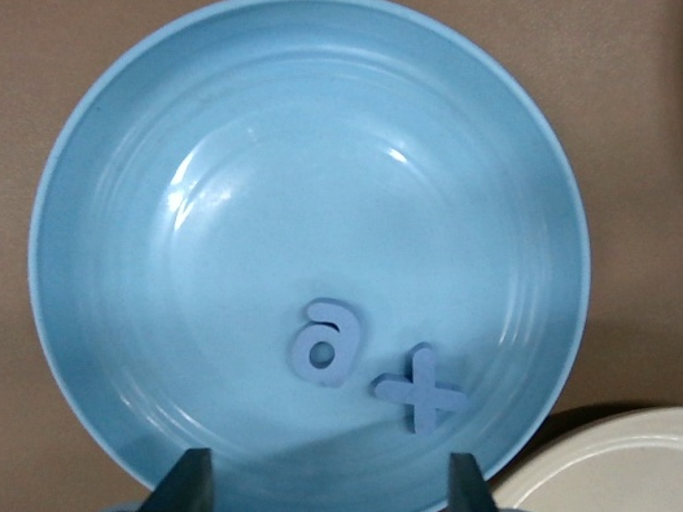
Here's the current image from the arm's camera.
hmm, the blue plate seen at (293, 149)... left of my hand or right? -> Measured against the claw, the blue plate lies left.
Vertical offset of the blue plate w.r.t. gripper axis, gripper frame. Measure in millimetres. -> In the gripper's frame, the blue plate sits relative to its pointing line, up or down, at 114 millimetres up.
